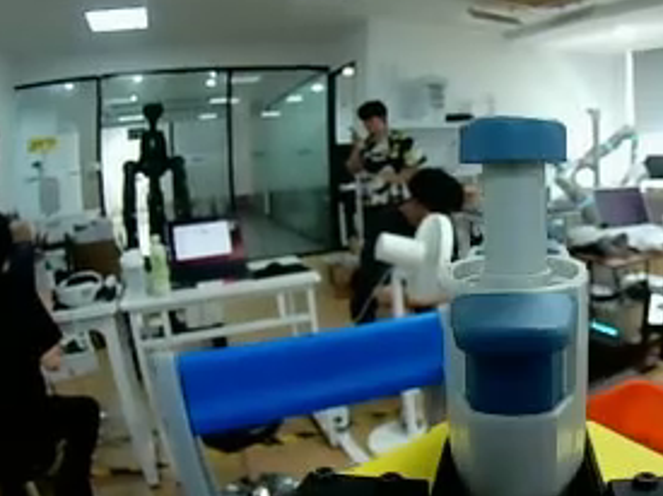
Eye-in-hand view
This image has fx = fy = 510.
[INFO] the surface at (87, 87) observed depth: 5.32 meters
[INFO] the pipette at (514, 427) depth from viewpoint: 0.07 meters
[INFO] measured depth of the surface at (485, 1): 4.07 meters
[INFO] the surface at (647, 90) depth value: 5.00 meters
